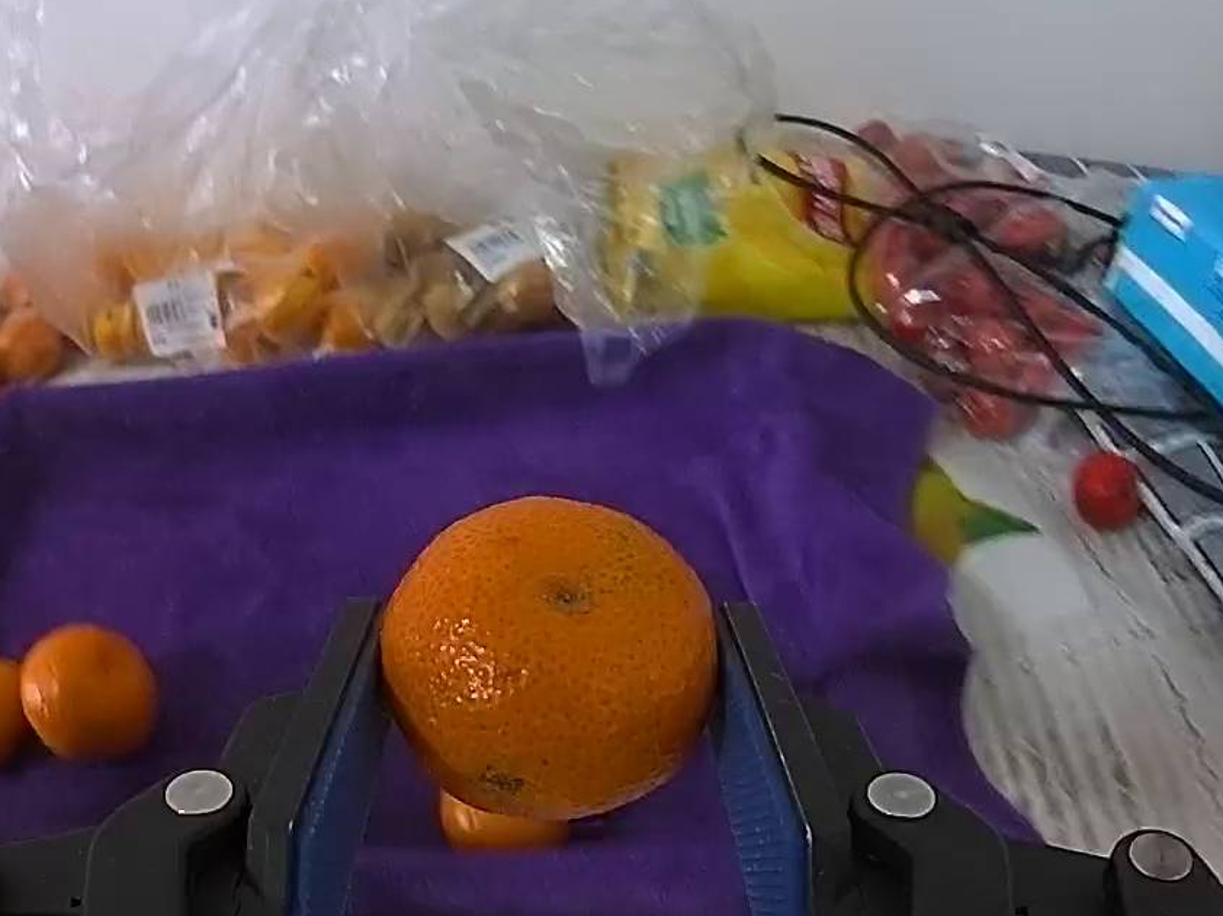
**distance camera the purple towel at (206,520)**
approx. 0.322 meters

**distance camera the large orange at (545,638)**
approx. 0.098 meters

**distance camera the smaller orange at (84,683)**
approx. 0.222 meters

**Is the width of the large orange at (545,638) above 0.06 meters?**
no

